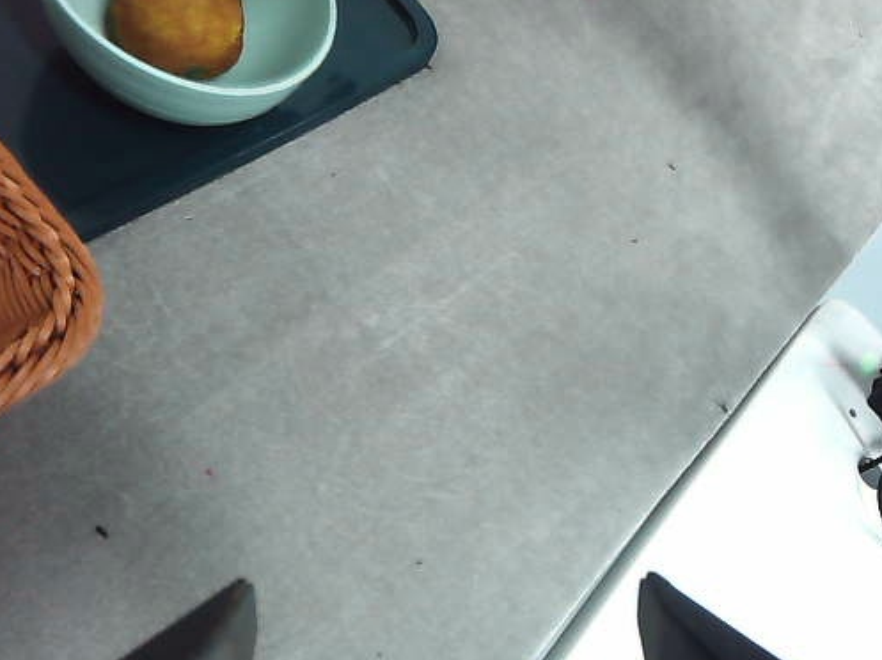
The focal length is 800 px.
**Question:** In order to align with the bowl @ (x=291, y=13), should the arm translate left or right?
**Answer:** That's left.

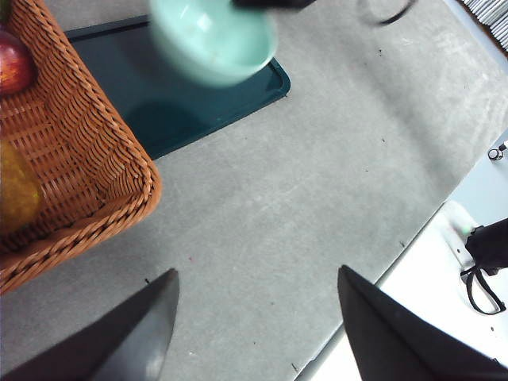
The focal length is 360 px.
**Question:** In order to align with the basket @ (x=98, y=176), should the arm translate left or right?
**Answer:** That's left.

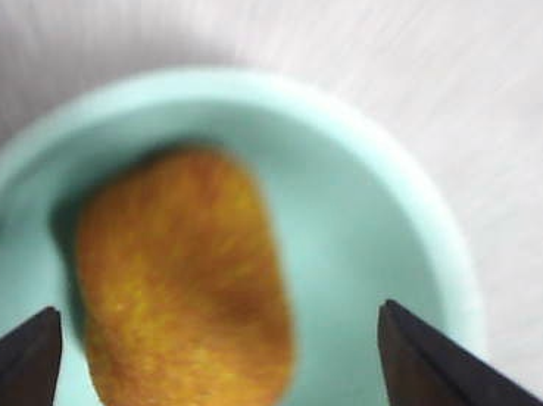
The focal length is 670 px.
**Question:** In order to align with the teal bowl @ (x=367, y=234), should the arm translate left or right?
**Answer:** That's right.

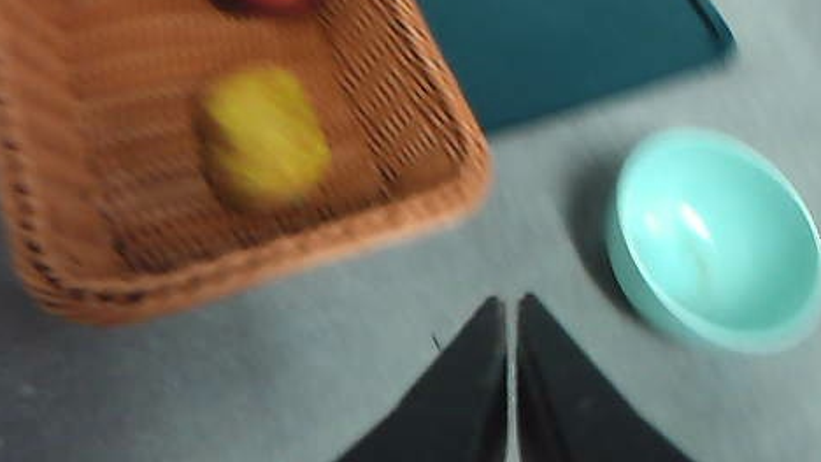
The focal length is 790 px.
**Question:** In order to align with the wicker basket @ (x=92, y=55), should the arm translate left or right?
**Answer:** That's left.

